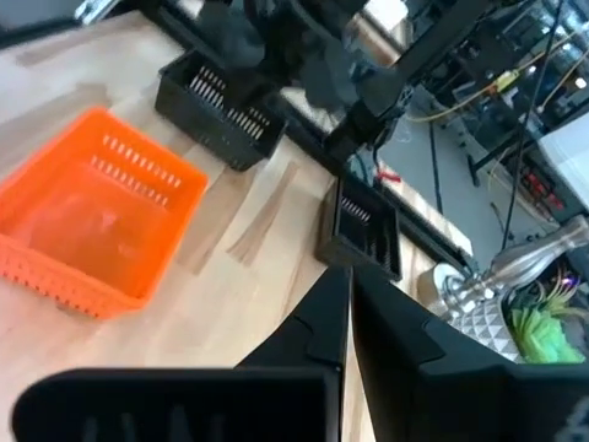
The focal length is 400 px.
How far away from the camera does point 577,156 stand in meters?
0.42

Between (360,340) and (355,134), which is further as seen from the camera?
(355,134)

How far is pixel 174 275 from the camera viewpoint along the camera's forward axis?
37.3 centimetres

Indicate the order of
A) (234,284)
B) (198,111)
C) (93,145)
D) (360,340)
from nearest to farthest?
(360,340) < (93,145) < (234,284) < (198,111)

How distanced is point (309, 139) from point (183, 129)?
226 mm

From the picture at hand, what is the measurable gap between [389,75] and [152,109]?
1.035 feet

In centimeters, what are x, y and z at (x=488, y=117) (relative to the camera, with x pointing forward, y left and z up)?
(430.6, -216.5, 115.3)

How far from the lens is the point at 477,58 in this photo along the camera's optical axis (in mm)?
3943

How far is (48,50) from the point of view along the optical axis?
17.08 inches

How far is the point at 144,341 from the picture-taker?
32.0cm

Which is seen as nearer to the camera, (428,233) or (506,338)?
(506,338)

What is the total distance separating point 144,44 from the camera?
1.804ft

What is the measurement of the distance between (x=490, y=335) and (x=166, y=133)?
17.62 inches

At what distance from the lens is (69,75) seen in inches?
17.03

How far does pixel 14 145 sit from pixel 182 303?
0.19 m

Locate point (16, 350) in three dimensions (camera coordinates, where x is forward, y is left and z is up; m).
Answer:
(0.267, 0.178, -0.083)

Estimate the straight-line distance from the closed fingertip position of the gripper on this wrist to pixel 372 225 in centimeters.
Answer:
51.2

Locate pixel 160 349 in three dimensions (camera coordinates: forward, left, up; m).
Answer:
(0.324, 0.106, -0.102)

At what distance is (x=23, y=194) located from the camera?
0.29 meters

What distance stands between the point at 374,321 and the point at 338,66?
0.32 m

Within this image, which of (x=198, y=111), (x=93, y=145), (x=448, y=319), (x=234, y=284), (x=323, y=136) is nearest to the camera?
(x=93, y=145)

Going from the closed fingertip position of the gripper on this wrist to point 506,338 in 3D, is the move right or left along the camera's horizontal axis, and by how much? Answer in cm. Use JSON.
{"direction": "right", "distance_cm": 22.6}

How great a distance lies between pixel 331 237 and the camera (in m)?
0.48

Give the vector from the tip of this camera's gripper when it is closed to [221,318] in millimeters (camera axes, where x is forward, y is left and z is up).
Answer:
(267, 84, -72)

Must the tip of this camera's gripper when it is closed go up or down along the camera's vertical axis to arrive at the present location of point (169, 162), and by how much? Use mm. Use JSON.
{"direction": "up", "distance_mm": 71}

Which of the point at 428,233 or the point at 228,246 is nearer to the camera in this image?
the point at 228,246

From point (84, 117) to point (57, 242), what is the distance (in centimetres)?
10.3
